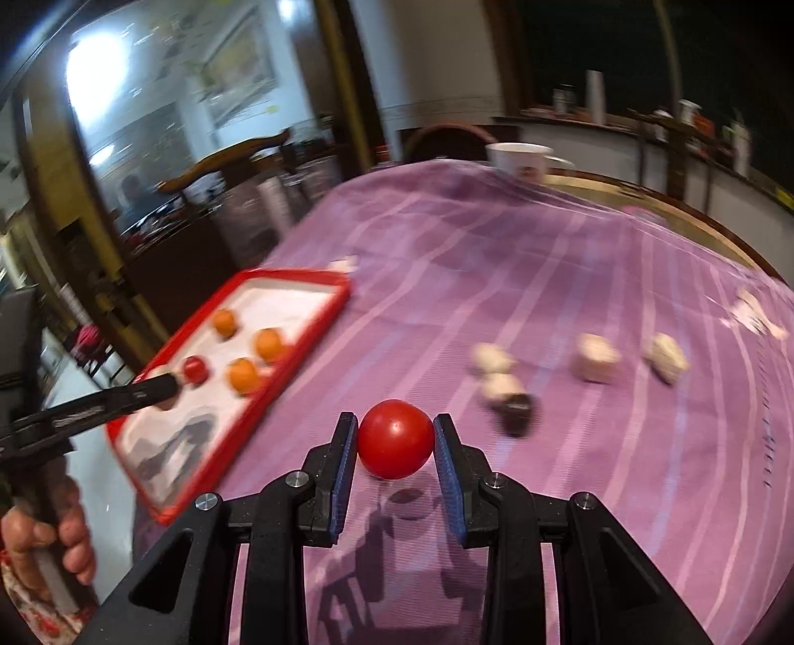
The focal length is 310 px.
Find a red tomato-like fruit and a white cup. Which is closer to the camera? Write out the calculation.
Red tomato-like fruit: at (395, 438), depth ~ 10.8 cm
White cup: at (521, 159), depth ~ 37.8 cm
Compare the depths: 10.8 < 37.8
Answer: red tomato-like fruit
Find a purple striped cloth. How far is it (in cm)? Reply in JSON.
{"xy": [570, 277], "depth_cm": 28.3}
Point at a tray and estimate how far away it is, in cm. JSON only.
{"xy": [278, 387], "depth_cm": 24.2}
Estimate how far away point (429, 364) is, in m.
0.241
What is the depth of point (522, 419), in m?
0.174
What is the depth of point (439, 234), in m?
0.376
